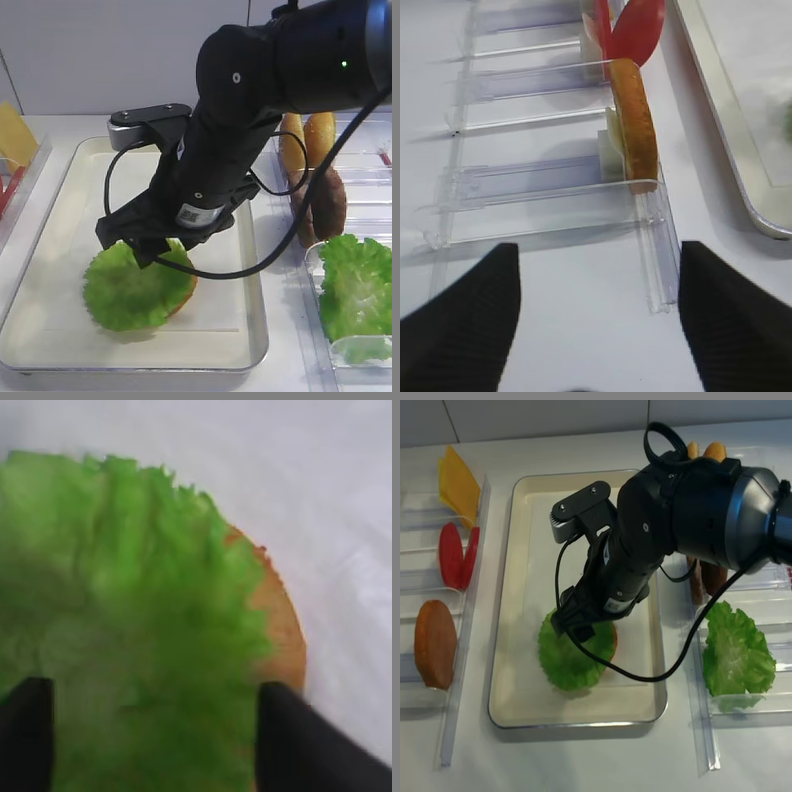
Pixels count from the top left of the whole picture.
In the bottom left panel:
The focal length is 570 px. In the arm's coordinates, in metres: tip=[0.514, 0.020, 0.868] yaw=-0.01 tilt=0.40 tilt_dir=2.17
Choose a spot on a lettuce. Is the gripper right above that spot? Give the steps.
Lettuce: pixel (82, 680)
Where the gripper would land: (186, 683)
Error right in the picture: about -0.028 m
Error up in the picture: about 0.000 m
Picture right, in the arm's axes = (cos(yaw), sin(yaw)) = (cos(-0.01), sin(-0.01)) = (1.000, -0.010)
Picture up, in the arm's axes = (-sin(yaw), cos(yaw)) = (0.010, 1.000)
Move = error right * picture right + error up * picture up = -0.028 * (1.000, -0.010) + 0.000 * (0.010, 1.000) = (-0.028, 0.000) m
New position = tip + move = (0.514, 0.020) + (-0.028, 0.000) = (0.486, 0.020) m
Length of the move = sqrt((-0.028)^2 + 0.000^2) = 0.028 m
Lined up (within 0.02 m)? 0.028 >= 0.02, so no
